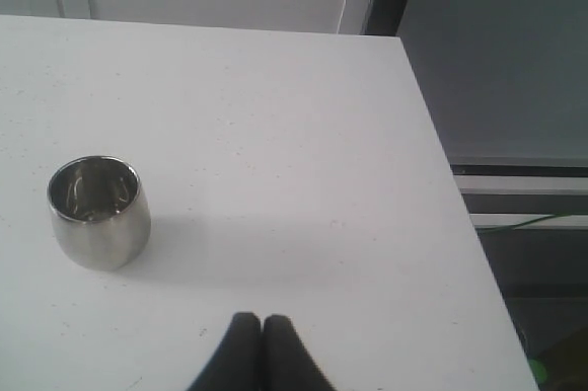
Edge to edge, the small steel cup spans 7.1 cm.
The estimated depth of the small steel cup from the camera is 41.6 cm.
